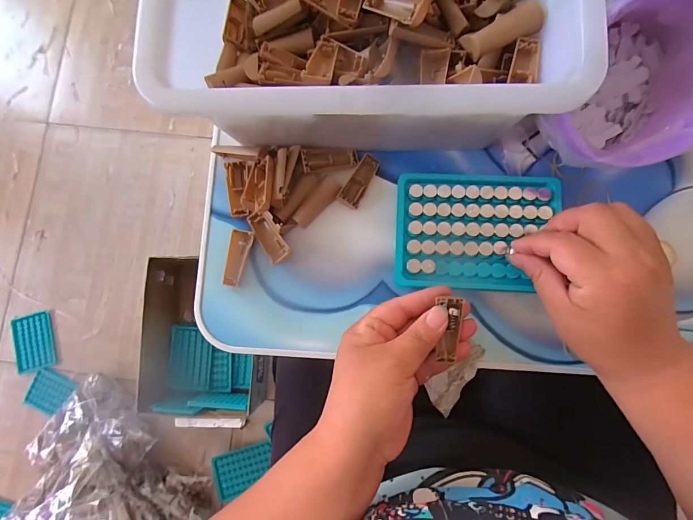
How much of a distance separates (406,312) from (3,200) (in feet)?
3.971

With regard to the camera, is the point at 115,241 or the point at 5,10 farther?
the point at 5,10

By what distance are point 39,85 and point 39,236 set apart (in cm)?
45.1

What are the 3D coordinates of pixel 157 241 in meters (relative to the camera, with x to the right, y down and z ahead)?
(-0.478, -0.047, 0.913)

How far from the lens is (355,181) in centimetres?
31.9

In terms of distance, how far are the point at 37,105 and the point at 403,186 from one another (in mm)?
1235

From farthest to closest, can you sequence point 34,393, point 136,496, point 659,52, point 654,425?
point 34,393 → point 136,496 → point 659,52 → point 654,425

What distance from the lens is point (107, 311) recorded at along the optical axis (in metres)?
0.882

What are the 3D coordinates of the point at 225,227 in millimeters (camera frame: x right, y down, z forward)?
(-115, -30, 340)

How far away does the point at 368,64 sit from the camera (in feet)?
0.913

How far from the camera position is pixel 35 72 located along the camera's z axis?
3.397 feet

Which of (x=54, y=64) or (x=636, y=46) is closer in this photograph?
(x=636, y=46)

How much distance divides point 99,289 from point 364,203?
33.79 inches

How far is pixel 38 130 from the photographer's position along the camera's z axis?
1007 millimetres

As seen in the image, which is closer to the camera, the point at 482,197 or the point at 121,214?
the point at 482,197

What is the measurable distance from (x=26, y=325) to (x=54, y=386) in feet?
0.531

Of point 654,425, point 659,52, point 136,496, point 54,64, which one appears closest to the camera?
point 654,425

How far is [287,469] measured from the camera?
0.229 meters

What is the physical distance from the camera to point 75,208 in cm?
94.3

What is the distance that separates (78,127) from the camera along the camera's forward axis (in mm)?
981

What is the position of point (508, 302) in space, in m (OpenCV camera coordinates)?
(0.137, 0.036, 0.306)

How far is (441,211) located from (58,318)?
39.54 inches

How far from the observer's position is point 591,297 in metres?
0.224
